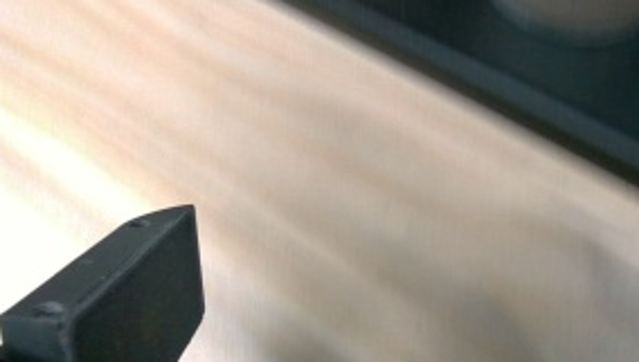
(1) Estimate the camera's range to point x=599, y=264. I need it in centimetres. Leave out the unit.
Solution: 17.3
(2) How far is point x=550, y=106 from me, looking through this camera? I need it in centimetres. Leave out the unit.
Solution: 18.7
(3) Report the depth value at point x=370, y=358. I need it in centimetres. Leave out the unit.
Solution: 16.6
